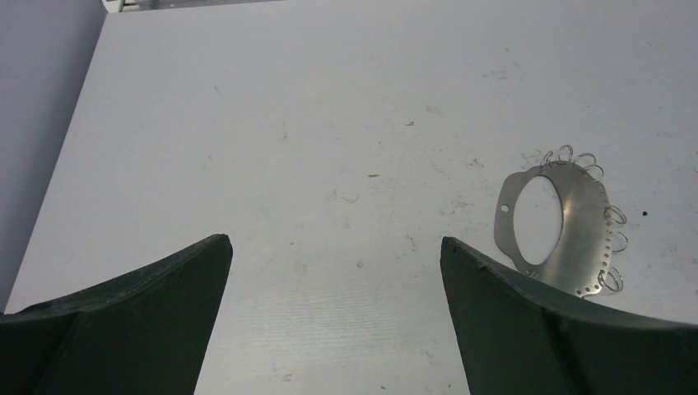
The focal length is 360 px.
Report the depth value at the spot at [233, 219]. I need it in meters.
Approximately 0.400 m
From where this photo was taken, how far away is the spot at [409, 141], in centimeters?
Approximately 44.6 cm
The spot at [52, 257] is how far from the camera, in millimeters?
Approximately 382 mm
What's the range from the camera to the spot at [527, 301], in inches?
Approximately 3.1 in
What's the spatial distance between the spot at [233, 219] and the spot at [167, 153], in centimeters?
Approximately 13.4 cm
